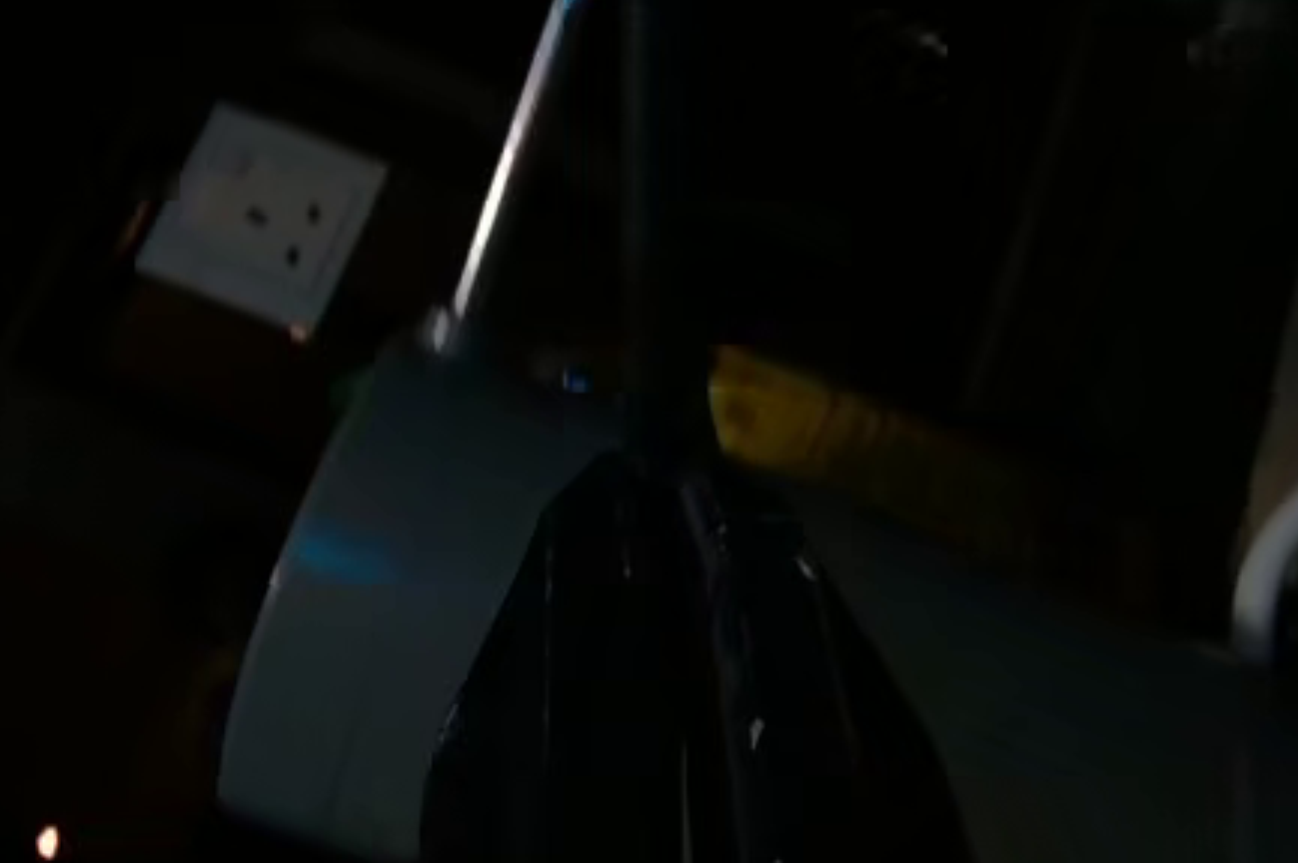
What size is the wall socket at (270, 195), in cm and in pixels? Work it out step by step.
Real span ~ 8.2 cm
Opposite edges: (225, 302), (298, 131)
Span in pixels = sqrt((298 - 225)**2 + (302 - 131)**2) = 186 px
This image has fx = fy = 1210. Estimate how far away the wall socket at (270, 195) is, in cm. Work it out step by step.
Depth = focal length * real span / span in pixels = 1210 * 8.2 / 186 = 53.3 cm
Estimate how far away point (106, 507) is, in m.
0.47
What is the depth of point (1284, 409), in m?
0.39
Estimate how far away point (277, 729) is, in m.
0.26
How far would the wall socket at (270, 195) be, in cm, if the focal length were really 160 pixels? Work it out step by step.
Depth = focal length * real span / span in pixels = 160 * 8.2 / 186 = 7.1 cm
